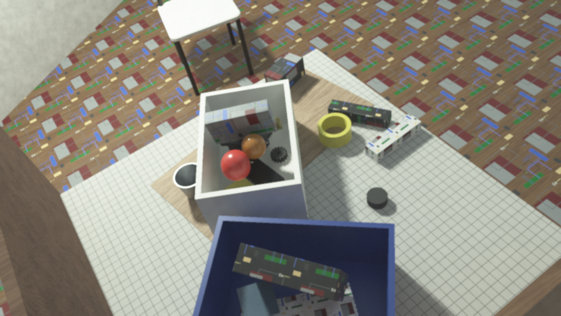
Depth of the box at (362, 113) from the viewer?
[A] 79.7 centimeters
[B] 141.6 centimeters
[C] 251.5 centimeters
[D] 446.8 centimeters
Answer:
B
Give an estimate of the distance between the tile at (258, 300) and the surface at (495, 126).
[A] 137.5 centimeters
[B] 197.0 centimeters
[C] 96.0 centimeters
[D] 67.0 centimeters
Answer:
B
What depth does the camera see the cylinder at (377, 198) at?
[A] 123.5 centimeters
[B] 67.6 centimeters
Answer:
A
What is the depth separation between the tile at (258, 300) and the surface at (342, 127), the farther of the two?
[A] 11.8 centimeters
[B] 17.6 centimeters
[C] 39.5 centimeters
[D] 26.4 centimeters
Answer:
C
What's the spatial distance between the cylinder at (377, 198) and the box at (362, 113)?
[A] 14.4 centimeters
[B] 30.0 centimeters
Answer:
B
